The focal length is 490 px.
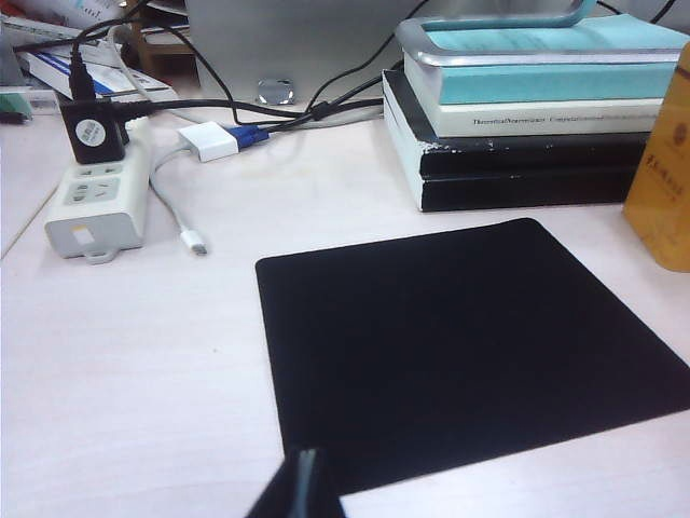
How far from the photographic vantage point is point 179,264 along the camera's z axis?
34.4 cm

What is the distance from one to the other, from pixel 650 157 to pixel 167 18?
56.0 centimetres

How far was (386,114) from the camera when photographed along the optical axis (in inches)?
21.15

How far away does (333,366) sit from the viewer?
267mm

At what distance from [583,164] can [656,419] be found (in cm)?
22.5

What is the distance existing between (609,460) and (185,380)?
21.2 centimetres

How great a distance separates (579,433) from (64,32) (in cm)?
67.4

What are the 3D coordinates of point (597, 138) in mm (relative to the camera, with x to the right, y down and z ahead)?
(197, -98, 398)

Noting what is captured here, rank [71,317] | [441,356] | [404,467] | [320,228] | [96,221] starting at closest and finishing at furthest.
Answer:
[404,467] → [441,356] → [71,317] → [96,221] → [320,228]

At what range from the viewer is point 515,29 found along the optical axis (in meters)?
0.482

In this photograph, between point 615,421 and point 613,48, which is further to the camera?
point 613,48

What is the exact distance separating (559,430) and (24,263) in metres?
0.357

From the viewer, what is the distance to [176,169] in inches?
18.13

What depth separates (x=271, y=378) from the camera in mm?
264

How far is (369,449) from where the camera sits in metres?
0.228

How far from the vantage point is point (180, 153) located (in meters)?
0.489

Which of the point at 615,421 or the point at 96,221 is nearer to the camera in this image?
the point at 615,421

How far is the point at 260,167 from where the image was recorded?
18.27 inches

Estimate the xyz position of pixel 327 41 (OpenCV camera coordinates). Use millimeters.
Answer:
(-31, -254, 571)

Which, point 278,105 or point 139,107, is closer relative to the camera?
point 139,107

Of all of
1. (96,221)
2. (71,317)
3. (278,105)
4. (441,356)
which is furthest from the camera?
(278,105)

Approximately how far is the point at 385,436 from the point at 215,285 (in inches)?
6.20

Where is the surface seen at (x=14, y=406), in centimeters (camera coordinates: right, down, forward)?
(-17.4, 7.5, 25.1)
